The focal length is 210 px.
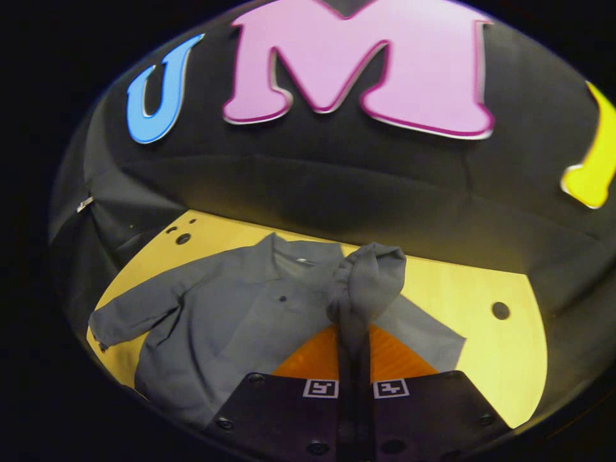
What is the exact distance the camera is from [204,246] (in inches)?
21.36

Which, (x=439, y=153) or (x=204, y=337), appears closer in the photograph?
(x=439, y=153)

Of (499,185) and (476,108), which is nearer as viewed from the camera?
(476,108)

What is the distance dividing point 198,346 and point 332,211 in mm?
400

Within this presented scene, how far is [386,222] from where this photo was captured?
14.83 inches

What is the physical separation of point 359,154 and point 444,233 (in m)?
0.245

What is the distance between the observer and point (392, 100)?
184 mm

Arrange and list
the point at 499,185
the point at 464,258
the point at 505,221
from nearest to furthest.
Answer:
1. the point at 499,185
2. the point at 505,221
3. the point at 464,258

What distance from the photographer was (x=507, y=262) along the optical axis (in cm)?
31.9

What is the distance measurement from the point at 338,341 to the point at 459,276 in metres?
0.422

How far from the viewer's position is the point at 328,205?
394 millimetres

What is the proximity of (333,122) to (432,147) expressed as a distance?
139 millimetres

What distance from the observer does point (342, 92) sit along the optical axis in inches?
7.76

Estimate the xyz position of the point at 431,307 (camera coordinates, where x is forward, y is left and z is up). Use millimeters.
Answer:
(326, -237, -173)

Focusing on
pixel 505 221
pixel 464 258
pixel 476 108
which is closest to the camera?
pixel 476 108

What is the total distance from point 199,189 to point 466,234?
2.187 feet

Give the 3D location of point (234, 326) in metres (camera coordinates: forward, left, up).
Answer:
(0.324, 0.144, -0.194)

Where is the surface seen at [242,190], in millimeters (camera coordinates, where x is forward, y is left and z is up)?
(445, 151, 104)

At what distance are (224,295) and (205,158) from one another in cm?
32.7

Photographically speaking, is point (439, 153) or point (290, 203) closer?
point (439, 153)

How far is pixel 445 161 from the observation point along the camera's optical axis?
0.223m

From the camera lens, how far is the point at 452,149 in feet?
0.668

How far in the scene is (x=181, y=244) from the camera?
0.561 m
